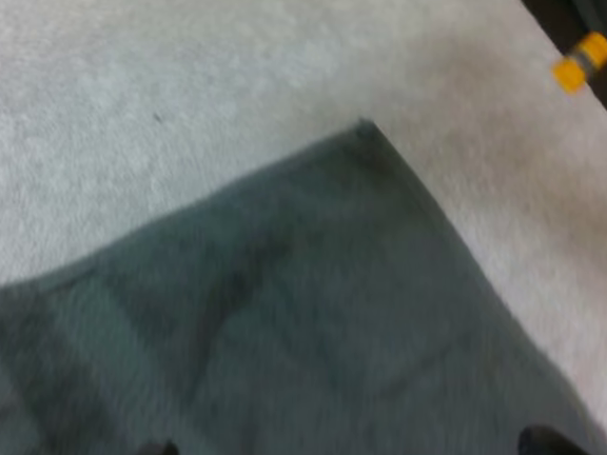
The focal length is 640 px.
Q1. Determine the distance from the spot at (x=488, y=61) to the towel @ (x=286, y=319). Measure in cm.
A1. 28.3

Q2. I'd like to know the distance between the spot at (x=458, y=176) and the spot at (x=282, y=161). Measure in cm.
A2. 12.6

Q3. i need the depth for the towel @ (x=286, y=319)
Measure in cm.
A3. 31.0

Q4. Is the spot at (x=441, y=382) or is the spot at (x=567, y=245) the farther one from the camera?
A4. spot at (x=567, y=245)

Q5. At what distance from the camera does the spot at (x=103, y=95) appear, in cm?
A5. 32.0

